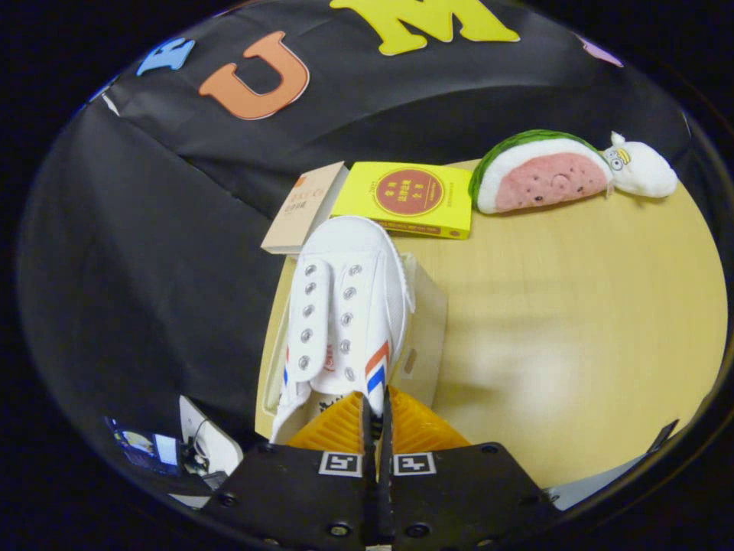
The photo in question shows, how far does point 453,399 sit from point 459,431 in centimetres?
6.3

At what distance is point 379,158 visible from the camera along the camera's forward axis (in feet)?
2.049

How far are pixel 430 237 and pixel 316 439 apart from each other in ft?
1.497

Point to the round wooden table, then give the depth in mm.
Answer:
(576, 321), 259 mm

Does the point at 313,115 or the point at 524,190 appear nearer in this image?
the point at 524,190

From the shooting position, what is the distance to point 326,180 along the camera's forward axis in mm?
554

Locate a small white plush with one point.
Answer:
(641, 170)

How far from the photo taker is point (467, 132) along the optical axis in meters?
0.483

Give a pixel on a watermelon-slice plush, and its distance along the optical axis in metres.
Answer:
(541, 172), 0.293 metres

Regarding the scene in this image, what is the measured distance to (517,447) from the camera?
209 mm

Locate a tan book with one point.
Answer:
(304, 207)

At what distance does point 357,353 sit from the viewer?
0.432 ft

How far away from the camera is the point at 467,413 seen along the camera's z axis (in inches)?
11.05

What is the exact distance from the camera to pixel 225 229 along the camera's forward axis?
2.685 feet

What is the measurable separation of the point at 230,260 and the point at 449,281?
0.805 meters

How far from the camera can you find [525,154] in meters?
0.293

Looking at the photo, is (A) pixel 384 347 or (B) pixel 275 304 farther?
(B) pixel 275 304

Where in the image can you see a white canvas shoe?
[342, 306]

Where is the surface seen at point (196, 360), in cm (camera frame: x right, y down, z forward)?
(-66.2, 36.1, 72.1)

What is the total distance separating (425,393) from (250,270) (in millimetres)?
858

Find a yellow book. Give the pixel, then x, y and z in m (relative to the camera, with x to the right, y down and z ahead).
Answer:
[407, 199], at (0.075, -0.166, 0.443)

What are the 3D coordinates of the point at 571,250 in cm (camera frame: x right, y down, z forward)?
(34.7, -5.3, 31.1)

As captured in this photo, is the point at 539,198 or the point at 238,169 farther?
the point at 238,169
